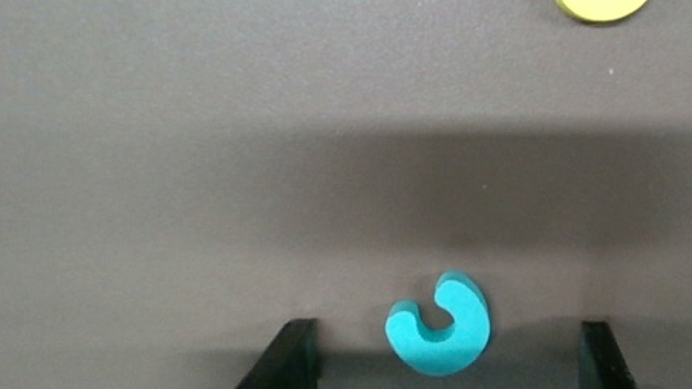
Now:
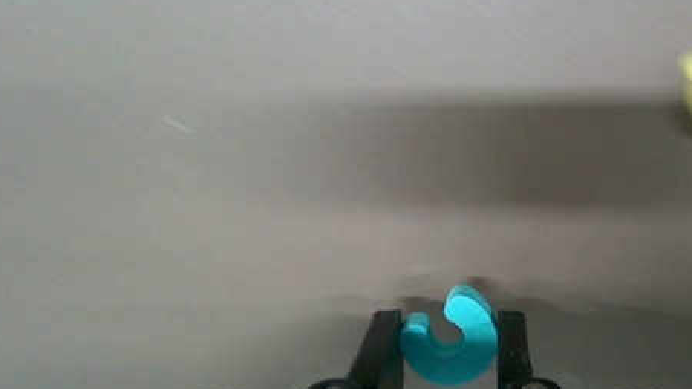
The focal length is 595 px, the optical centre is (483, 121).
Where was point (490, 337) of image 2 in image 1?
on the gripper
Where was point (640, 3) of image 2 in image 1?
out of view
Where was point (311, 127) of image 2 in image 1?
[112, 13]
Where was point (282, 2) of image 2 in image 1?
out of view
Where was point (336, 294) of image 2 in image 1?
[148, 211]
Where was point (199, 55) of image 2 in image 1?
out of view
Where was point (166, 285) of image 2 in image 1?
out of view
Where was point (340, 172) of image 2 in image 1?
[148, 64]
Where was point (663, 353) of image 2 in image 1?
[524, 263]
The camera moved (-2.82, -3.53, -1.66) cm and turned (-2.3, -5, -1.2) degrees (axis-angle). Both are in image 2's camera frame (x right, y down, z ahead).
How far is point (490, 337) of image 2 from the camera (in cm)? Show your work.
Same point in image 1: it moves with the camera, so can't triangulate
Depth by eye: about 14.9 cm
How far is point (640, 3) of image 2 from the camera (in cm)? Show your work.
Same point in image 1: out of view, so can't triangulate
Depth by eye: about 15.4 cm
